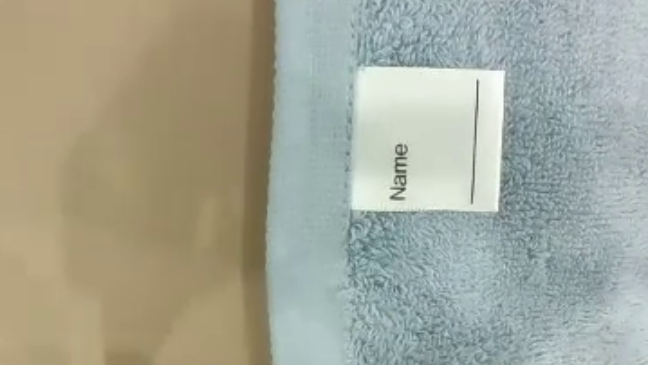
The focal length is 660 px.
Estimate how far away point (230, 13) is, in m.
0.132
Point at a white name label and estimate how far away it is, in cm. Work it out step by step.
Location: (430, 136)
Opposite edges: (424, 210), (429, 68)
Apparent size = sqrt((429 - 424)^2 + (210 - 68)^2) = 142 px
Physical size ≈ 3.2 cm
Distance from the camera = focal length * physical size / apparent size = 660 * 3.2 / 142 = 14.9 cm
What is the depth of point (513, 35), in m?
0.135
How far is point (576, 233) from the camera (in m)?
0.148
